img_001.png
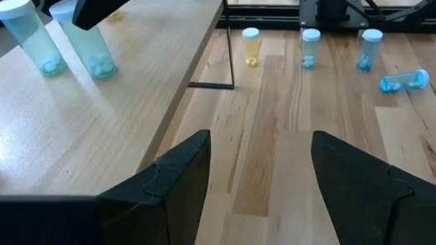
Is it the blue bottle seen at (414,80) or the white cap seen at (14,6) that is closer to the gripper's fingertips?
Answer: the white cap
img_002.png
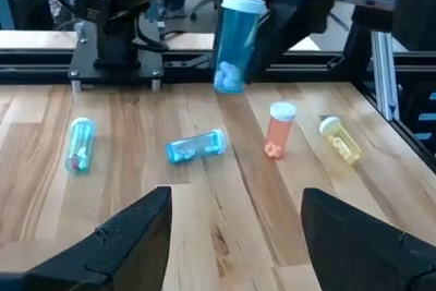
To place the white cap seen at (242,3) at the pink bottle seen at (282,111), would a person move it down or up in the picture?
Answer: down
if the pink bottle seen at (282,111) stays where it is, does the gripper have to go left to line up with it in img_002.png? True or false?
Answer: false
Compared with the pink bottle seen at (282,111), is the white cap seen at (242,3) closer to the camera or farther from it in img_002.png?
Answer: closer
